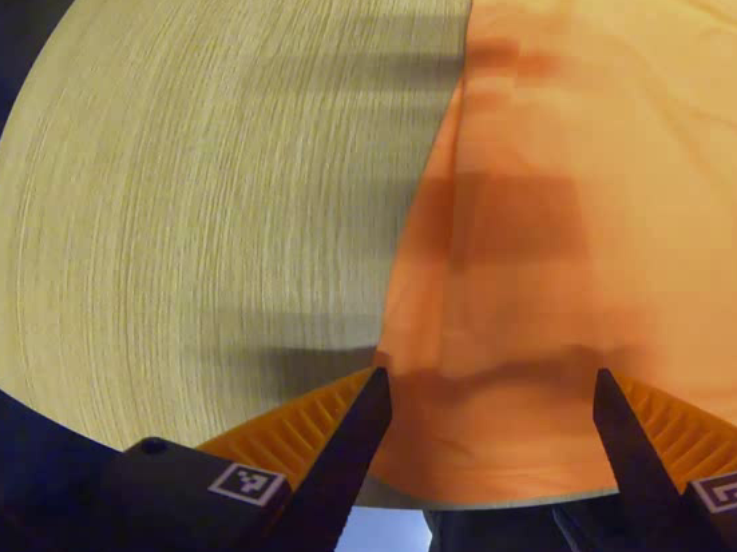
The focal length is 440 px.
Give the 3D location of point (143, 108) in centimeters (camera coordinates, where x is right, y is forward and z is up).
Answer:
(-14.8, 22.2, 10.4)

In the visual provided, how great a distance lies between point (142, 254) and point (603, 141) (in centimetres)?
24.5

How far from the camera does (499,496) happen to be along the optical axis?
0.550 feet

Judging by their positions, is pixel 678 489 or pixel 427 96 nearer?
pixel 678 489

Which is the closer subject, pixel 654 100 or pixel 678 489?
pixel 678 489

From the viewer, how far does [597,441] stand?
16.0 centimetres

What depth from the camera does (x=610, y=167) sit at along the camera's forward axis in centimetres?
16.8

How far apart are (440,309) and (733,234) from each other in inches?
6.00

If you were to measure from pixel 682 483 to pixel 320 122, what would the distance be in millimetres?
215

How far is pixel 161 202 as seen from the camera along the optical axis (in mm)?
210

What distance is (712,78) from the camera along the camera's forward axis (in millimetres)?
158

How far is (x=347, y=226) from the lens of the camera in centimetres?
19.0

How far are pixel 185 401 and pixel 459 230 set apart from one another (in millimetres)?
168

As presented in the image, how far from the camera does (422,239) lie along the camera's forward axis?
18.2 cm

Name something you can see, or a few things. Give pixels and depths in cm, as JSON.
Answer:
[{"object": "hem", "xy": [496, 461], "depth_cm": 16.7}, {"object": "wooden table", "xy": [203, 114], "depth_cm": 21.2}, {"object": "orange polo shirt", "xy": [657, 154], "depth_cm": 16.3}]

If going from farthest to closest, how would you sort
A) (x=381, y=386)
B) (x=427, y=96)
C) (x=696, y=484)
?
(x=427, y=96) → (x=381, y=386) → (x=696, y=484)

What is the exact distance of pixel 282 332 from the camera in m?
0.191

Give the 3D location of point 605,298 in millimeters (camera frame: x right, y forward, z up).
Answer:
(100, 165, -14)
